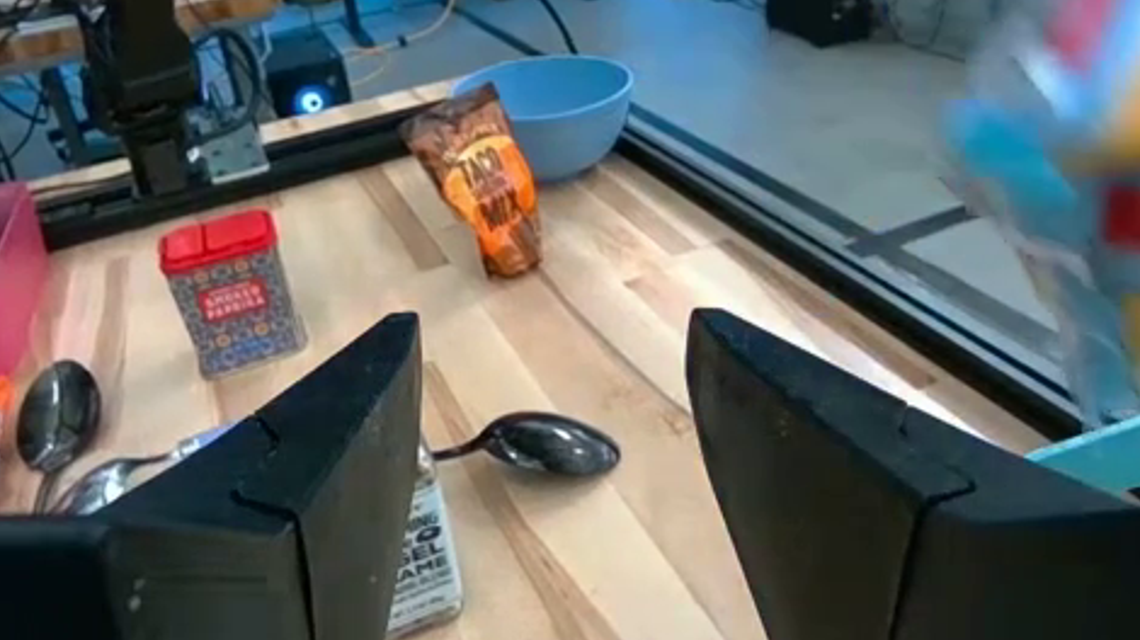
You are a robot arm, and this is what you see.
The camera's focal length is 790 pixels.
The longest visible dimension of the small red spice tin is 8.8cm.
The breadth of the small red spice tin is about 6.1cm.
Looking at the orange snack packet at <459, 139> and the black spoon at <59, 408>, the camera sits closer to the black spoon.
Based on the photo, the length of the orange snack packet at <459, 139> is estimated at 12.2cm.
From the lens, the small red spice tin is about 44.4cm away.
